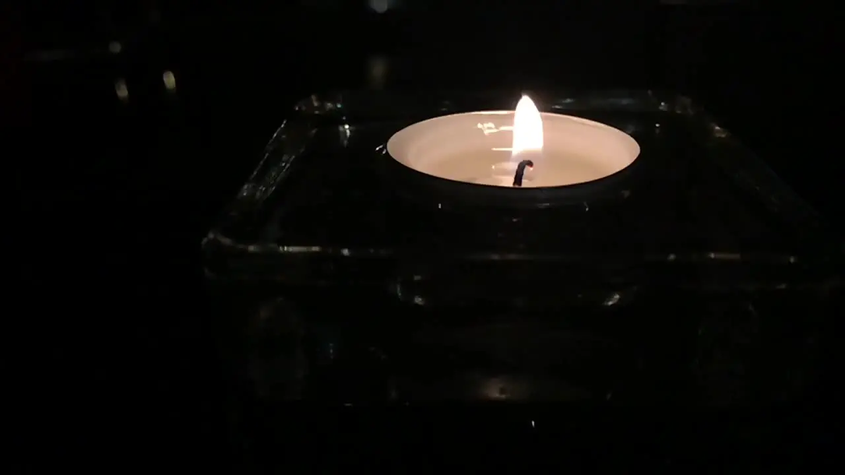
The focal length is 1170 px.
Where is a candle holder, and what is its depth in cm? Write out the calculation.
Pixel: (522, 264)
Edge pixels: (208, 253), (836, 279)
Span in pixels = √((836 − 208)² + (279 − 253)²) = 629 px
Actual span ≈ 7.9 cm
Distance from the camera = focal length × actual span ÷ span in pixels = 1170 × 7.9 ÷ 629 = 14.7 cm
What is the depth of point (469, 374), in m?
0.148
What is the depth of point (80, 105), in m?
0.174
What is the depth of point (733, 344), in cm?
14.3
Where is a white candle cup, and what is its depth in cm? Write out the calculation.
Pixel: (498, 161)
Edge pixels: (385, 148), (638, 156)
Span in pixels = √((638 − 385)² + (156 − 148)²) = 253 px
Actual span ≈ 3.9 cm
Distance from the camera = focal length × actual span ÷ span in pixels = 1170 × 3.9 ÷ 253 = 18.0 cm
